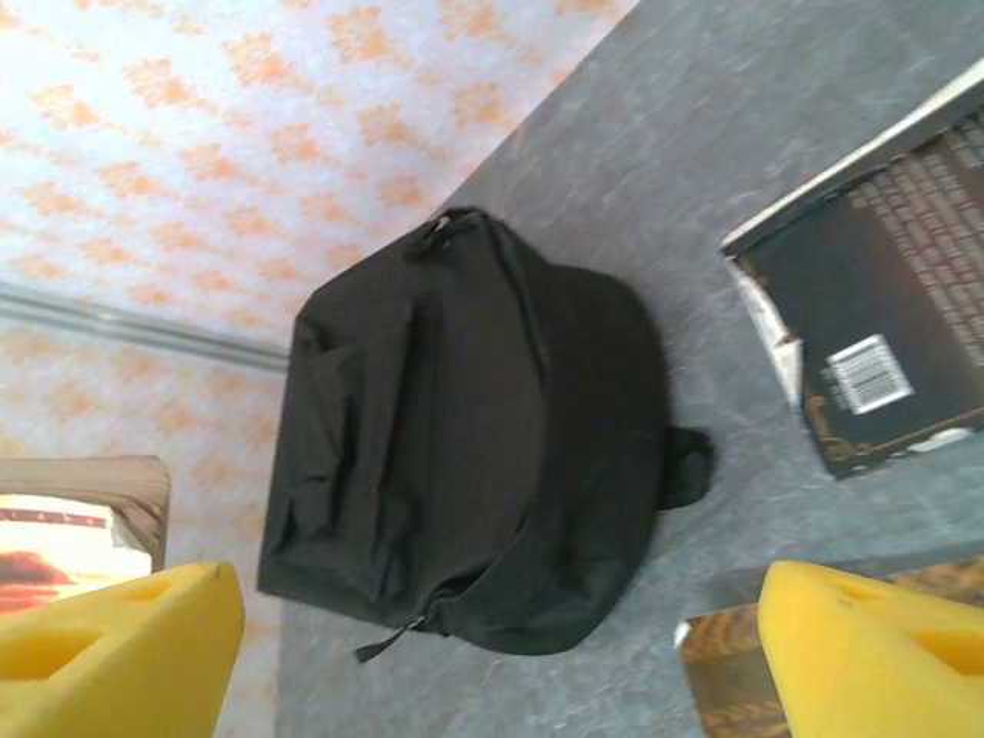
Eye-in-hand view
Prompt: How far ahead along the tool axis is the dark book at pixel [877, 339] from the TCP in cm? Leave out the unit.
Response: 18.2

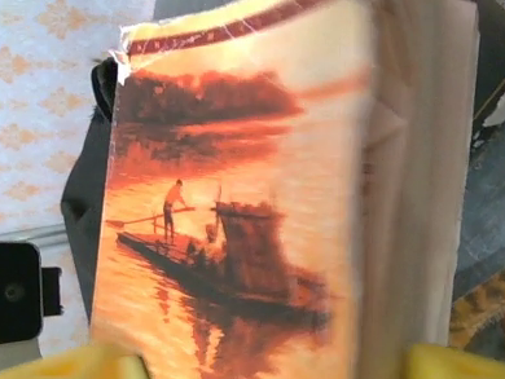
Prompt: How far ahead along the tool axis is the cover at pixel [232, 246] from the TCP in cm? Leave out the unit.
Response: 2.8

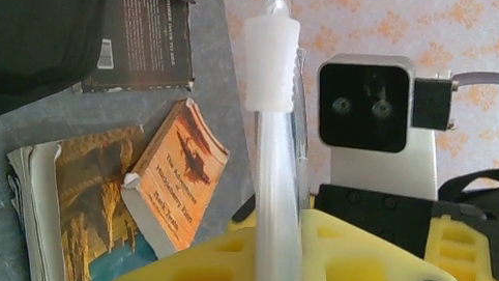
Prompt: How far ahead along the tool axis is the orange paperback from the TCP in cm? Leave out the unit.
Response: 31.2

